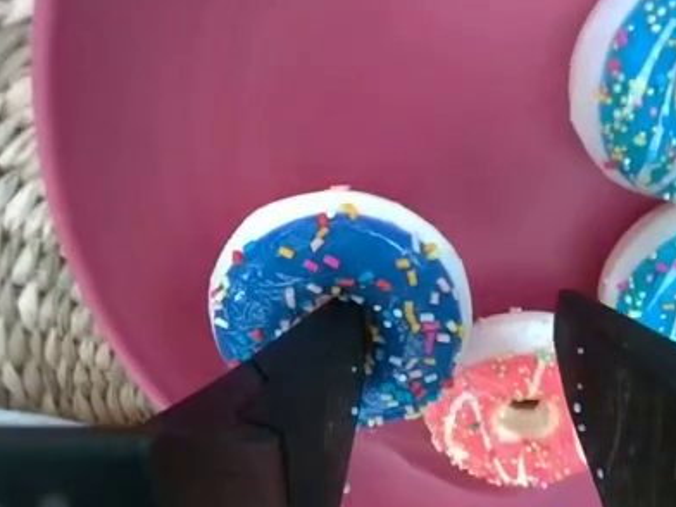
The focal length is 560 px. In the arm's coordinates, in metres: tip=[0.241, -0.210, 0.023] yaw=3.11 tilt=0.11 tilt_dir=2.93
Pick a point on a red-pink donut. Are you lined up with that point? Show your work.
Red-pink donut: at (502, 419)
Going straight down, the gripper lands at: (458, 330)
Gap right in the picture ≈ 0.013 m
Gap up in the picture ≈ -0.031 m
Picture right, in the arm's axes = (cos(yaw), sin(yaw)) = (cos(3.11), sin(3.11)) = (-1.000, 0.032)
Picture up, in the arm's axes = (-sin(yaw), cos(yaw)) = (-0.032, -1.000)
Move = gap right * picture right + gap up * picture up = 0.013 * (-1.000, 0.032) + (-0.031) * (-0.032, -1.000) = (-0.012, 0.031) m
New position = tip + move = (0.241, -0.210) + (-0.012, 0.031) = (0.229, -0.179) m
Length of the move = sqrt((-0.012)^2 + 0.031^2) = 0.033 m
Lined up (within 0.02 m)? 0.033 >= 0.02, so no
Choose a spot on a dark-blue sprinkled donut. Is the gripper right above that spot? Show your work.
Dark-blue sprinkled donut: at (345, 245)
Going straight down, the gripper lands at: (458, 330)
Gap right in the picture ≈ -0.022 m
Gap up in the picture ≈ 0.022 m
Picture right, in the arm's axes = (cos(yaw), sin(yaw)) = (cos(3.11), sin(3.11)) = (-1.000, 0.032)
Picture up, in the arm's axes = (-sin(yaw), cos(yaw)) = (-0.032, -1.000)
Move = gap right * picture right + gap up * picture up = -0.022 * (-1.000, 0.032) + 0.022 * (-0.032, -1.000) = (0.021, -0.023) m
New position = tip + move = (0.241, -0.210) + (0.021, -0.023) = (0.262, -0.233) m
Length of the move = sqrt(0.021^2 + (-0.023)^2) = 0.031 m
Lined up (within 0.02 m)? 0.031 >= 0.02, so no
